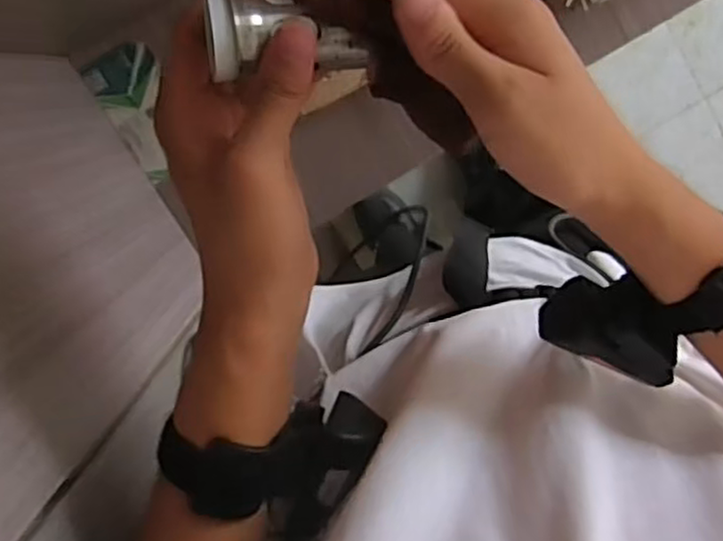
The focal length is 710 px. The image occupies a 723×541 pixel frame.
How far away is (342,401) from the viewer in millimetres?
376

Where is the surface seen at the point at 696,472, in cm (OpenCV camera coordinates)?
(15.0, 8.8, 31.9)

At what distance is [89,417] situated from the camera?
40.3 centimetres

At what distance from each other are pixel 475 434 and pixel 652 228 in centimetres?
13.1

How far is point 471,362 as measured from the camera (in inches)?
14.97

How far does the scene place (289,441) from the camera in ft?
1.159

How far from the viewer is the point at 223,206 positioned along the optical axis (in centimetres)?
29.7

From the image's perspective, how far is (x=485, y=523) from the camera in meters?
0.304

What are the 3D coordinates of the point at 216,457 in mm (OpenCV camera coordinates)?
(-62, 79, 339)

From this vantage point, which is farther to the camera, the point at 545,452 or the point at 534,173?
the point at 545,452

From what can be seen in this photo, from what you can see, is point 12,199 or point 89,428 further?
point 12,199

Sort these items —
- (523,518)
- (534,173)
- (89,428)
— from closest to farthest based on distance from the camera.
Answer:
(534,173), (523,518), (89,428)

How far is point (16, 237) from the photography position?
1.409ft

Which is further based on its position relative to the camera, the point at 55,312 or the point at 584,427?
the point at 55,312

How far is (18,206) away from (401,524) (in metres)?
0.298

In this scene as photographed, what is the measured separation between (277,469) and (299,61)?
18.8cm

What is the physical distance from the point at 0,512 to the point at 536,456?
0.224 metres

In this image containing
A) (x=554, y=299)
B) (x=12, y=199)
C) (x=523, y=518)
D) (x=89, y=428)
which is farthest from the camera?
(x=12, y=199)

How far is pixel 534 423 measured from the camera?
13.22 inches

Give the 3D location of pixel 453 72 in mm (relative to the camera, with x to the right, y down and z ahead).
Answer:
(35, -75, 257)

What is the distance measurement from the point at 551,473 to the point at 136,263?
32.5 centimetres

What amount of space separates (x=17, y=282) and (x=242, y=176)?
0.188m

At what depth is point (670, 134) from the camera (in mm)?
1494
